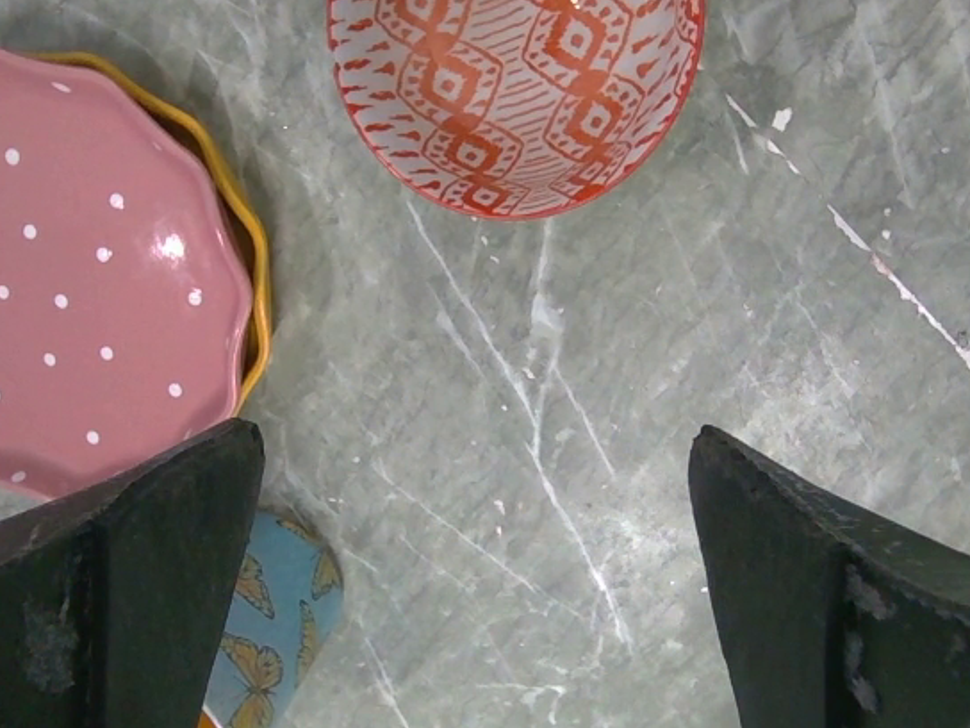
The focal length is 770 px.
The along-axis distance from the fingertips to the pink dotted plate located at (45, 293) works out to 5.9 inches.
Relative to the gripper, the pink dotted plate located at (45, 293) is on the left.
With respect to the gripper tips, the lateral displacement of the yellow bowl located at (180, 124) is 5.0 inches left.
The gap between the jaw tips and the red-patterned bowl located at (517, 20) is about 7.3 inches.
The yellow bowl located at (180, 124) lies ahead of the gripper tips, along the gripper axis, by 7.3 inches.
